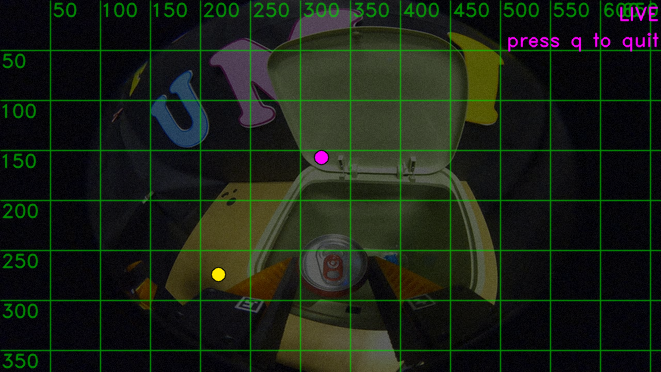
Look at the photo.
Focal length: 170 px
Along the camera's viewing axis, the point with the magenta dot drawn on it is 208 millimeters out.
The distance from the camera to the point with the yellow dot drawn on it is 378 millimeters.
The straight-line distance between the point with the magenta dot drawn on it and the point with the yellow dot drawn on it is 527 millimeters.
